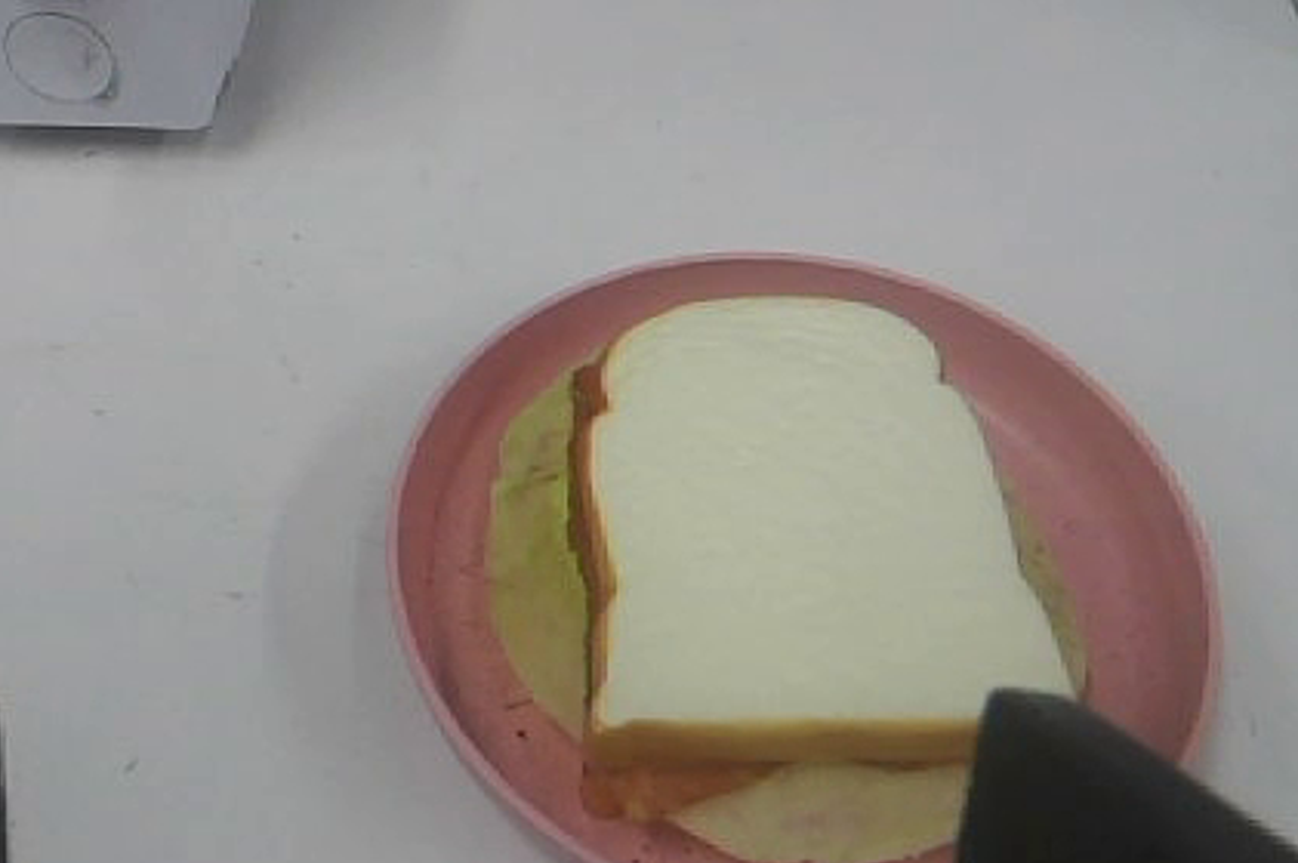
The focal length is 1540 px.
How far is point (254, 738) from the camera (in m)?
0.395
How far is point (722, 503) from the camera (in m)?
0.380
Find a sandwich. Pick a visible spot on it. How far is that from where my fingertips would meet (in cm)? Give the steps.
Where the fingertips would meet: at (486, 806), depth ≈ 12.0 cm
Sandwich: at (809, 531), depth ≈ 37.5 cm
Ahead = object depth - fingertip depth = 37.5 - 12.0 = 25.5 cm
Right of the fingertips ≈ 7.9 cm
Down from the fingertips ≈ -0.1 cm
Total distance = √(ahead² + right² + down²) = √(25.5² + 7.9² + (-0.1)²) = 26.7 cm
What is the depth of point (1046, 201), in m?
0.526
